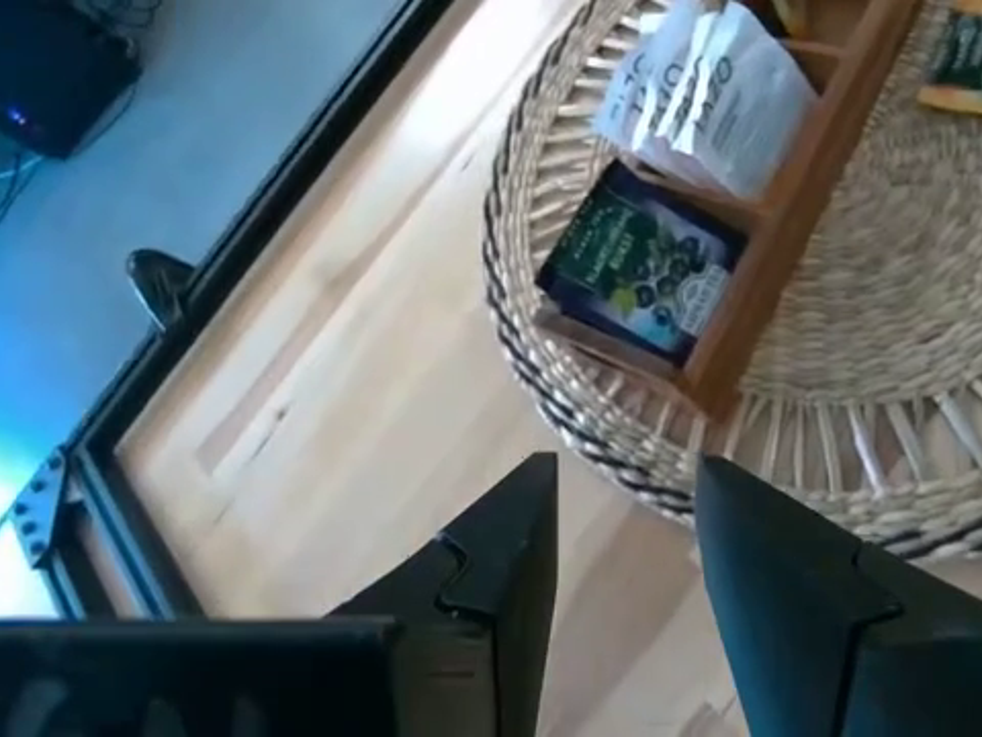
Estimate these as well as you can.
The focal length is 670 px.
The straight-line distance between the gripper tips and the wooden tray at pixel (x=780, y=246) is 21 cm.
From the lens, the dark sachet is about 28 cm away.
